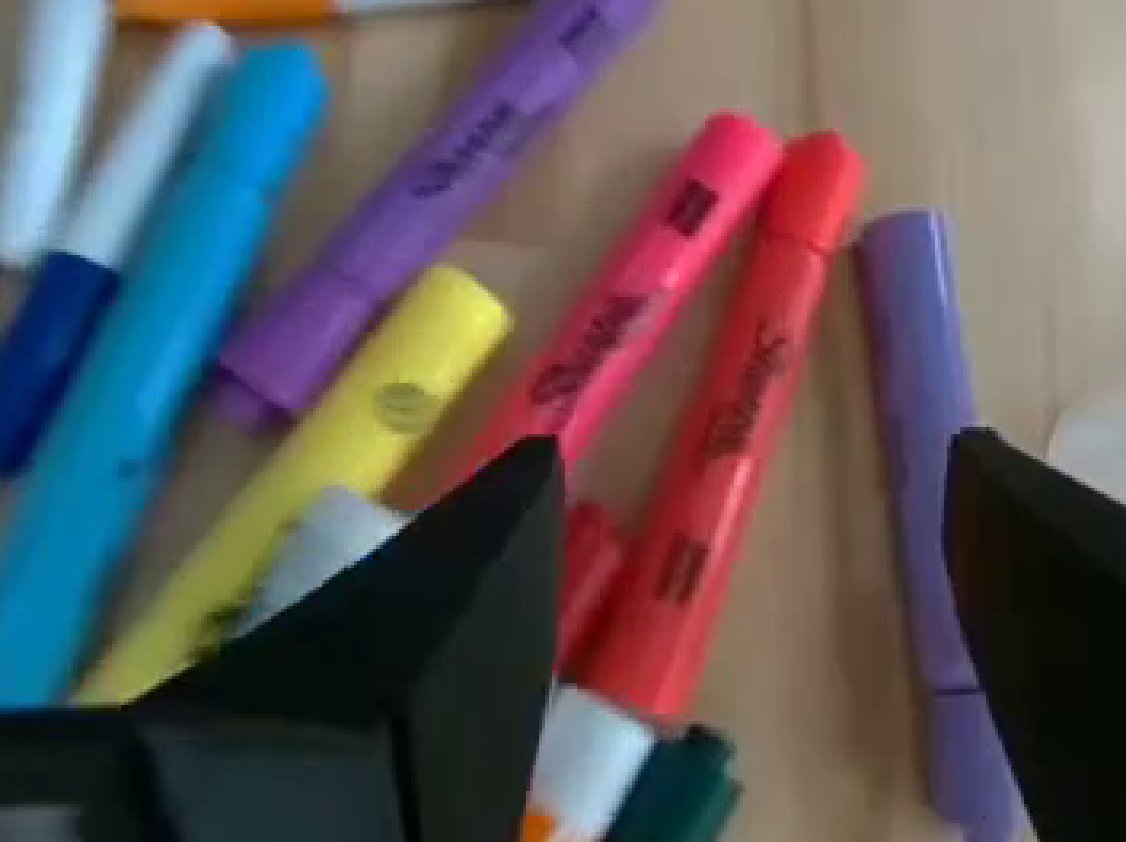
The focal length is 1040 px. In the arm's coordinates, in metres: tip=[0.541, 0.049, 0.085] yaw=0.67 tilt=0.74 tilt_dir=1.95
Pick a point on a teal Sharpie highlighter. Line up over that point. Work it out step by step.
Teal Sharpie highlighter: pixel (23, 620)
Spot straight below the gripper: (618, 561)
Gap right in the image ≈ -0.090 m
Gap up in the image ≈ -0.012 m
Image right, in the arm's axes = (cos(yaw), sin(yaw)) = (cos(0.67), sin(0.67)) = (0.784, 0.621)
Image up, in the arm's axes = (-sin(yaw), cos(yaw)) = (-0.621, 0.784)
Move = gap right × image right + gap up × image up = -0.090 × (0.784, 0.621) + (-0.012) × (-0.621, 0.784) = (-0.063, -0.065) m
Target = tip + move = (0.541, 0.049) + (-0.063, -0.065) = (0.478, -0.016) m
Length of the move = √((-0.063)² + (-0.065)²) = 0.091 m
Lined up before the move (within 0.02 m)? 0.091 ≥ 0.02, so no
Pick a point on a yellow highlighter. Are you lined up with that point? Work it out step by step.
Yellow highlighter: pixel (435, 339)
Spot straight below the gripper: (618, 561)
Gap right in the image ≈ -0.035 m
Gap up in the image ≈ 0.035 m
Image right, in the arm's axes = (cos(yaw), sin(yaw)) = (cos(0.67), sin(0.67)) = (0.784, 0.621)
Image up, in the arm's axes = (-sin(yaw), cos(yaw)) = (-0.621, 0.784)
Move = gap right × image right + gap up × image up = -0.035 × (0.784, 0.621) + 0.035 × (-0.621, 0.784) = (-0.049, 0.006) m
Target = tip + move = (0.541, 0.049) + (-0.049, 0.006) = (0.492, 0.055) m
Length of the move = √((-0.049)² + 0.006²) = 0.049 m
Lined up (within 0.02 m)? 0.049 ≥ 0.02, so no
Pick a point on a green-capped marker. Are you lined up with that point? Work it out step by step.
Green-capped marker: pixel (661, 840)
Spot straight below the gripper: (618, 561)
Gap right in the image ≈ 0.008 m
Gap up in the image ≈ -0.045 m
Image right, in the arm's axes = (cos(yaw), sin(yaw)) = (cos(0.67), sin(0.67)) = (0.784, 0.621)
Image up, in the arm's axes = (-sin(yaw), cos(yaw)) = (-0.621, 0.784)
Move = gap right × image right + gap up × image up = 0.008 × (0.784, 0.621) + (-0.045) × (-0.621, 0.784) = (0.034, -0.030) m
Target = tip + move = (0.541, 0.049) + (0.034, -0.030) = (0.575, 0.019) m
Length of the move = √(0.034² + (-0.030)²) = 0.045 m
Lined up (within 0.02 m)? 0.045 ≥ 0.02, so no
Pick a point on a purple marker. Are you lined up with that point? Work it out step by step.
Purple marker: pixel (285, 352)
Spot straight below the gripper: (618, 561)
Gap right in the image ≈ -0.058 m
Gap up in the image ≈ 0.031 m
Image right, in the arm's axes = (cos(yaw), sin(yaw)) = (cos(0.67), sin(0.67)) = (0.784, 0.621)
Image up, in the arm's axes = (-sin(yaw), cos(yaw)) = (-0.621, 0.784)
Move = gap right × image right + gap up × image up = -0.058 × (0.784, 0.621) + 0.031 × (-0.621, 0.784) = (-0.065, -0.012) m
Target = tip + move = (0.541, 0.049) + (-0.065, -0.012) = (0.476, 0.037) m
Length of the move = √((-0.065)² + (-0.012)²) = 0.066 m
Lined up (within 0.02 m)? 0.066 ≥ 0.02, so no
